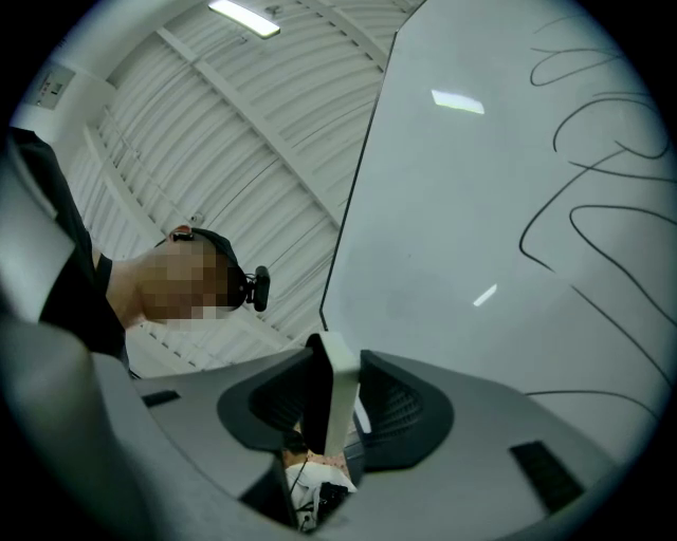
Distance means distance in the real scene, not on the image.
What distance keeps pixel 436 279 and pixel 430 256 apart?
0.093 ft

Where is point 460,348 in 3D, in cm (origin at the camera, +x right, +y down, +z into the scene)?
(11.0, 7.0, 11.2)

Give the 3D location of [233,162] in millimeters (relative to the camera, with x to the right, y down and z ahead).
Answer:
(-1000, -1038, 1210)

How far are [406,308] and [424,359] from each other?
0.07 metres

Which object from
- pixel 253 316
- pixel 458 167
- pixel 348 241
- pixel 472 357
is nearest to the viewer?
pixel 472 357

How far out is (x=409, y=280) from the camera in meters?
0.19

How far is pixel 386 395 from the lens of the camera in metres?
0.07

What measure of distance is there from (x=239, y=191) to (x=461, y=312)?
5.923 feet

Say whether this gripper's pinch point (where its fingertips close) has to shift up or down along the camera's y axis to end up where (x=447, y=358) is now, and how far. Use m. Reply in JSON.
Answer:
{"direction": "down", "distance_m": 0.031}

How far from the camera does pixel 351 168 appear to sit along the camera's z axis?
1530 millimetres

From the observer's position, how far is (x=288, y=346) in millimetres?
1866

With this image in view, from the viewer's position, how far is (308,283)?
1.87m

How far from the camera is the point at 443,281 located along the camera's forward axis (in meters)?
0.14

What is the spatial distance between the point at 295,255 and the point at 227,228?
77.1 centimetres

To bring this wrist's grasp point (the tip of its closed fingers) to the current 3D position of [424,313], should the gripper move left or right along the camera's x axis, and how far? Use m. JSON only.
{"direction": "right", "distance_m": 0.104}

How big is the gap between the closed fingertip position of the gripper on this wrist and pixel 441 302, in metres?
0.12

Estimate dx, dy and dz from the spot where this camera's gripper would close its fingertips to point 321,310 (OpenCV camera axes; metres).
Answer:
(-0.048, 0.091, 0.443)

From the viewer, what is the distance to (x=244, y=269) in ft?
5.34

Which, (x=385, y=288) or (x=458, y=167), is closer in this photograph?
(x=458, y=167)

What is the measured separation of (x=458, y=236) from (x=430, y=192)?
7.4cm

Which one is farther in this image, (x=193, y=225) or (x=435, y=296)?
(x=193, y=225)

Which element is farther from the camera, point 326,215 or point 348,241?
point 326,215

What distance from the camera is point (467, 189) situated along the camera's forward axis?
0.407 ft

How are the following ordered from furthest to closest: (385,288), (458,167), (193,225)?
(193,225), (385,288), (458,167)

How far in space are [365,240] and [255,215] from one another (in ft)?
4.99

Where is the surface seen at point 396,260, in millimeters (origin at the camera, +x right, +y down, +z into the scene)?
(86, -13, 222)

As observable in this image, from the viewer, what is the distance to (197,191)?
120.3 cm
